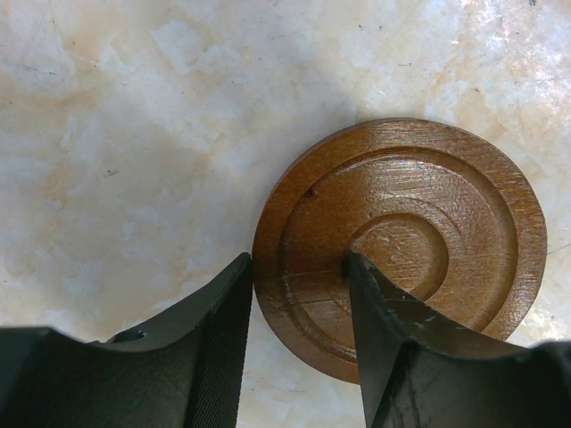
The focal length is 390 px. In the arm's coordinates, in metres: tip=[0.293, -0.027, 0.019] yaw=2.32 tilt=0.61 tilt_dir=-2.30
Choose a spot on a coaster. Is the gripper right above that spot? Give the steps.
Coaster: at (416, 205)
Going straight down, the gripper lands at: (300, 264)
Error right in the picture ≈ 0.042 m
Error up in the picture ≈ 0.023 m
Picture right, in the arm's axes = (cos(yaw), sin(yaw)) = (cos(2.32), sin(2.32)) = (-0.681, 0.732)
Picture up, in the arm's axes = (-sin(yaw), cos(yaw)) = (-0.732, -0.681)
Move = error right · picture right + error up · picture up = 0.042 · (-0.681, 0.732) + 0.023 · (-0.732, -0.681) = (-0.045, 0.015) m
Target = tip + move = (0.293, -0.027) + (-0.045, 0.015) = (0.248, -0.012) m
Distance to move = √((-0.045)² + 0.015²) = 0.047 m
Lined up (within 0.02 m)? 0.047 ≥ 0.02, so no
